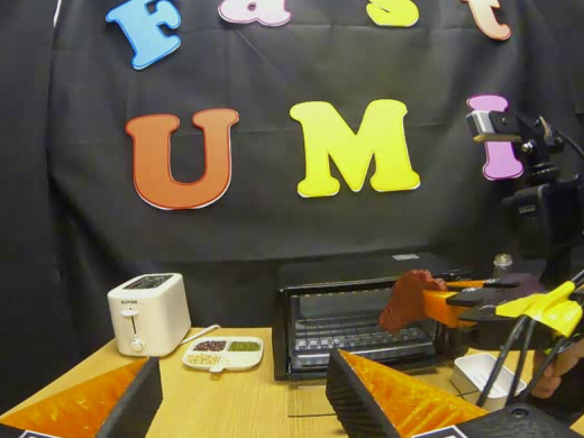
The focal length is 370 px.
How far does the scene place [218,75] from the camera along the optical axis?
0.887 metres

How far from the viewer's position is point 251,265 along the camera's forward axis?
86.6 centimetres

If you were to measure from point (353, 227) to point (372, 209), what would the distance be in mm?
71

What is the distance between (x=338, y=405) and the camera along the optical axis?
12.6 centimetres

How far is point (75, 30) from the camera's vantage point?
2.615 feet

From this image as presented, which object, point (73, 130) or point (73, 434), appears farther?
point (73, 130)

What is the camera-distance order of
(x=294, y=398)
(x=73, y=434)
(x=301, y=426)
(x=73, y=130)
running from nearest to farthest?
1. (x=73, y=434)
2. (x=301, y=426)
3. (x=294, y=398)
4. (x=73, y=130)

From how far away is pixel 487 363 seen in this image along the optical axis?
447 millimetres

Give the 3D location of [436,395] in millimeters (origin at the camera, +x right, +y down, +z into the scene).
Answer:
(52, 68, 102)

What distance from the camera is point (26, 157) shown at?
68.7 centimetres

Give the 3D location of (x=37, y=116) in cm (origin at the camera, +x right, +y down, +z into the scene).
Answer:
(-64.5, -30.0, 71.6)

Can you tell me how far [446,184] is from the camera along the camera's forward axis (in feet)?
2.925

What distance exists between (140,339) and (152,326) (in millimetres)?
40

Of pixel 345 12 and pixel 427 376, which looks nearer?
pixel 427 376

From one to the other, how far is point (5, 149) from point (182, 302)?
586 millimetres

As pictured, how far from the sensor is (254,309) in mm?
870

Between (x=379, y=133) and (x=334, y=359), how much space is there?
85.7 cm

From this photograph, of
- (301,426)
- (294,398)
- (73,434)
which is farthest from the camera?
(294,398)

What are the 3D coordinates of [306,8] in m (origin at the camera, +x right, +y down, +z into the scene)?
(0.065, -0.709, 0.903)

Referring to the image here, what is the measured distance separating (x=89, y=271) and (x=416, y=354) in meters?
0.812

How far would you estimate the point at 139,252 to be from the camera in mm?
843

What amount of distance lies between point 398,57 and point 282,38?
1.132 ft

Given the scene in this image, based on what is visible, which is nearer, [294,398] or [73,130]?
[294,398]
